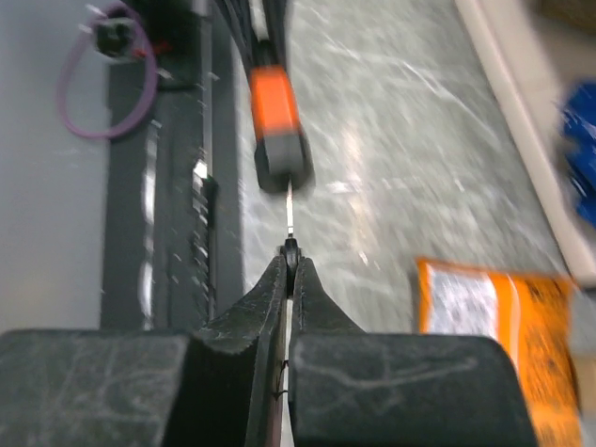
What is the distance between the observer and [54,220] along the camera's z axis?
0.430 m

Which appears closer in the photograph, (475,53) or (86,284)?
(86,284)

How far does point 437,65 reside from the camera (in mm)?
469

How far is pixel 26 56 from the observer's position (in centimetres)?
49.2

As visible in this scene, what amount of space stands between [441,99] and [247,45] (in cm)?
36.5

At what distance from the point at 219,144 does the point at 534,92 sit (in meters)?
0.380

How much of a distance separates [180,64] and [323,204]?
0.865ft

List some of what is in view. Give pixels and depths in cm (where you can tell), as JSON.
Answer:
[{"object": "key", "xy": [290, 215]}, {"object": "padlock", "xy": [278, 120], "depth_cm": 14.3}]

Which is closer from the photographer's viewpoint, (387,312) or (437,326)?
(437,326)

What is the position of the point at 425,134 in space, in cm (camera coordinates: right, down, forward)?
(15.5, -10.9, 44.5)

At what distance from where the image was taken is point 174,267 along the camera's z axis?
0.411 meters

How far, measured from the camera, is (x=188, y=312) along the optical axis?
0.398m

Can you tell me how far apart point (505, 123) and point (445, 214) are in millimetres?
143

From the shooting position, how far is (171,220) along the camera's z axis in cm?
42.5

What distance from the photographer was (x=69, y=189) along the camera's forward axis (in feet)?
1.442

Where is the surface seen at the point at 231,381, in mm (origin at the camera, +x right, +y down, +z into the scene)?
(-9, 21, 49)

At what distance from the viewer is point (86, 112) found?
18.31 inches

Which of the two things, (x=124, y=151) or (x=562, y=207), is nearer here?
(x=562, y=207)
